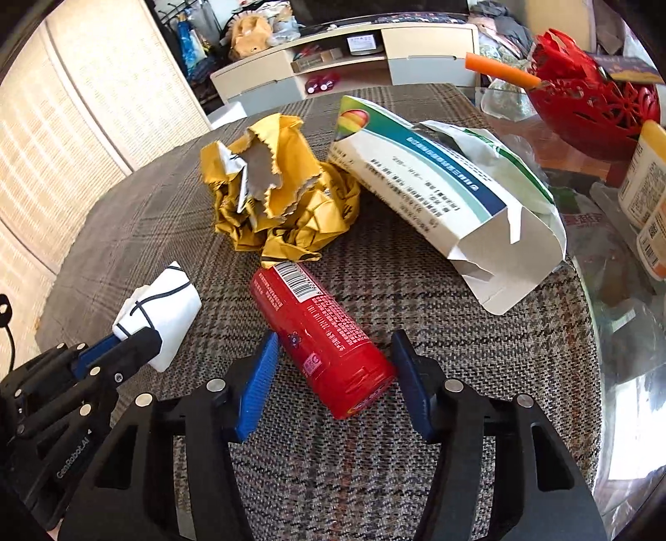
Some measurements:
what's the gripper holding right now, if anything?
nothing, the jaws look empty
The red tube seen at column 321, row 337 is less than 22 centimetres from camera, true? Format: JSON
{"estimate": true}
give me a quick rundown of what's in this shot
A wrist-view of black and blue gripper jaws over a woven grey-brown surface with a red cylindrical container, a crumpled gold wrapper, an open carton and a crumpled white piece, with a TV stand and clutter behind.
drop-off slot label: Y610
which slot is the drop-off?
Y610
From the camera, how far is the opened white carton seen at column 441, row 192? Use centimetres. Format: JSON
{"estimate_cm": 9.4}
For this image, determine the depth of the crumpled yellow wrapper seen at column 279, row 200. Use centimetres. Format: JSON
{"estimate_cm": 11.6}
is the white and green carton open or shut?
The carton is open at the end facing the camera.
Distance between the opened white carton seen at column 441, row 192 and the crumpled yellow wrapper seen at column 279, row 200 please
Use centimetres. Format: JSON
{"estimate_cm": 7.3}
